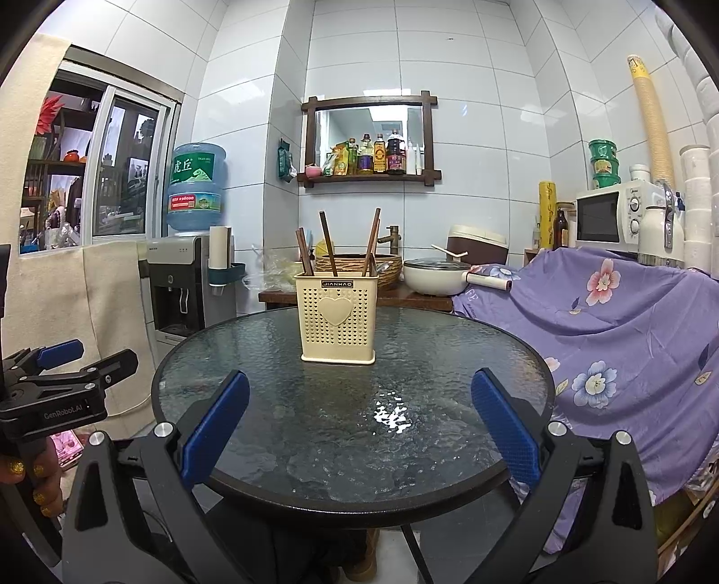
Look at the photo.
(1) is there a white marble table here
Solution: No.
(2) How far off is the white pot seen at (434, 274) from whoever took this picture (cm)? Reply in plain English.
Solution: Approximately 101.5 cm.
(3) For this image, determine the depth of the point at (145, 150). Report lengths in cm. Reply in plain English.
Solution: It's 90.0 cm away.
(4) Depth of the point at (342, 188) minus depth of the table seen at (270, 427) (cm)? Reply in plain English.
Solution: 117.3 cm behind.
